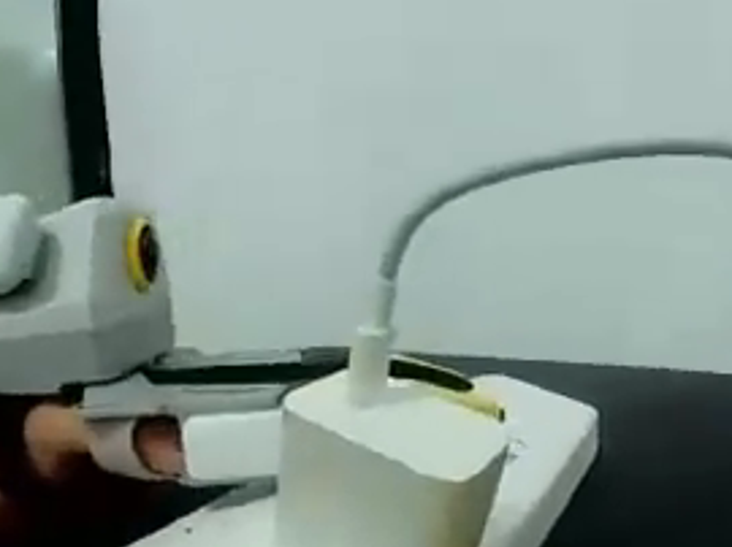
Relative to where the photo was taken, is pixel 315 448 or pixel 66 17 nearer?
pixel 315 448

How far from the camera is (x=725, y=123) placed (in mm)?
353

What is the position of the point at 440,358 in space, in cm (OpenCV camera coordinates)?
(6.6, 7.4, 49.5)

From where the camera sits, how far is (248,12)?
22.90 inches

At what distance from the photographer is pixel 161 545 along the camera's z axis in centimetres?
14.9

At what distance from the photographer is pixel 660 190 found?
0.390 m

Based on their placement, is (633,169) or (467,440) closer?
(467,440)

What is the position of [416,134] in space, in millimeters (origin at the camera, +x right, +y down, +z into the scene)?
(45, -125, 499)

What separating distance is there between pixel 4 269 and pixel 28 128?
0.660m

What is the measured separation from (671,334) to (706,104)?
0.586 ft

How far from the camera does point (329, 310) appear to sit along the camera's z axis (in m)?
0.577

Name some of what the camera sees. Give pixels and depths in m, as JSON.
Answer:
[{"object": "power strip", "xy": [540, 483], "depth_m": 0.184}, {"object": "charger", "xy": [378, 507], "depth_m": 0.108}]

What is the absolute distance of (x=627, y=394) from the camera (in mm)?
348

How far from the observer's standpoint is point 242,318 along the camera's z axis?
646 millimetres

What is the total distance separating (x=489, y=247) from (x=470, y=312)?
0.198 feet

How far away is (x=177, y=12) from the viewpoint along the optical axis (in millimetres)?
642

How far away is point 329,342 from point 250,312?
0.353ft

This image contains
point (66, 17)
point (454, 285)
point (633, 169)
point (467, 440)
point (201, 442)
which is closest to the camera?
point (467, 440)
